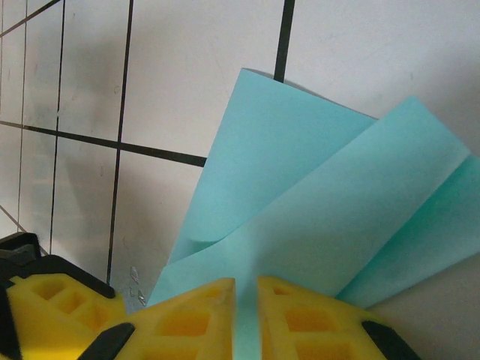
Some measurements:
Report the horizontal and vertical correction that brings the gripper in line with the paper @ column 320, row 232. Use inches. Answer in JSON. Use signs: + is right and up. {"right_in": 0.8, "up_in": 0.9}
